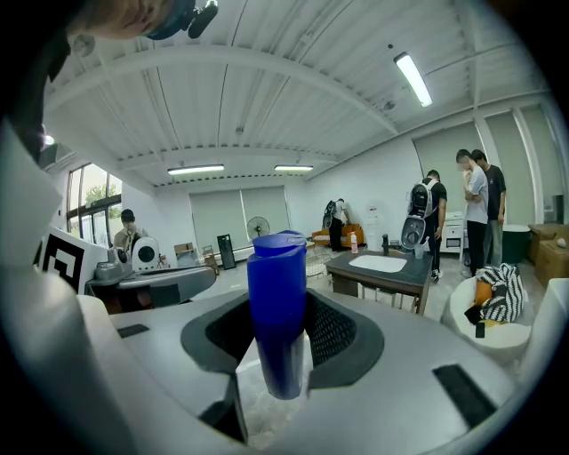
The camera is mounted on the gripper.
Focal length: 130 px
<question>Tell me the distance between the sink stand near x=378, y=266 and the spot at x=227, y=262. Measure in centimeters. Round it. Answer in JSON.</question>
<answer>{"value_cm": 385}</answer>
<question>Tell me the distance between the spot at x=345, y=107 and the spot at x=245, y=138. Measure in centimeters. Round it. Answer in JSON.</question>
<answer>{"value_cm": 186}</answer>
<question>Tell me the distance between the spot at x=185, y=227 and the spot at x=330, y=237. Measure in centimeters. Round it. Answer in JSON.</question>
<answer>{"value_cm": 439}</answer>
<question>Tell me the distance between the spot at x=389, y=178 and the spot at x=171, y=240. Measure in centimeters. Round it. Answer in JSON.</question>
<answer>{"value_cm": 632}</answer>
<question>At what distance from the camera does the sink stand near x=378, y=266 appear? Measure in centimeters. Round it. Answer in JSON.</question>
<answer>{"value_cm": 87}</answer>
